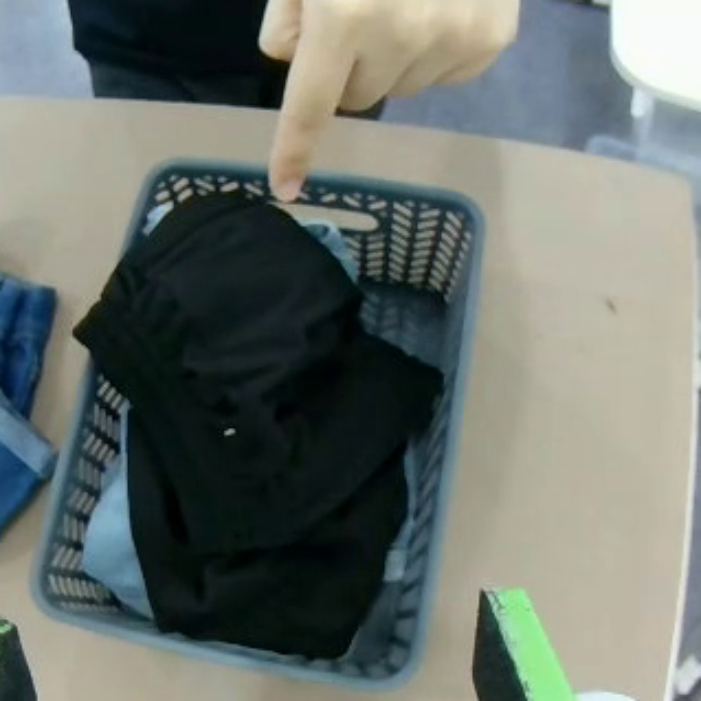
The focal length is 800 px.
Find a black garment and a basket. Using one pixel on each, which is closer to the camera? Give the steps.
Black garment: at (227, 330), depth ≈ 41.1 cm
Basket: at (416, 249), depth ≈ 54.3 cm
Compare the depths: 41.1 < 54.3
Answer: black garment
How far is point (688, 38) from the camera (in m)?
0.67
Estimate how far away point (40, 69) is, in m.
1.82
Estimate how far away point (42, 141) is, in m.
0.67
